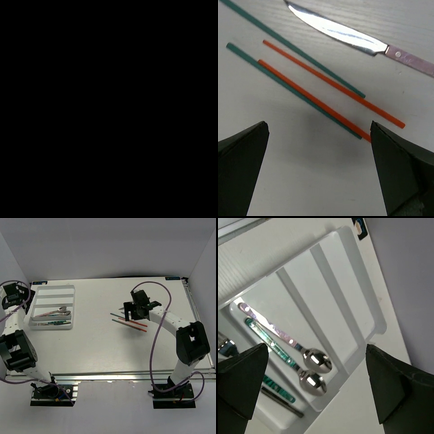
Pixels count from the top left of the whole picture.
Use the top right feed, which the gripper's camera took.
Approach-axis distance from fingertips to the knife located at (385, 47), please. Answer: 4 inches or so.
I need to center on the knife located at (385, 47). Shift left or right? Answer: right
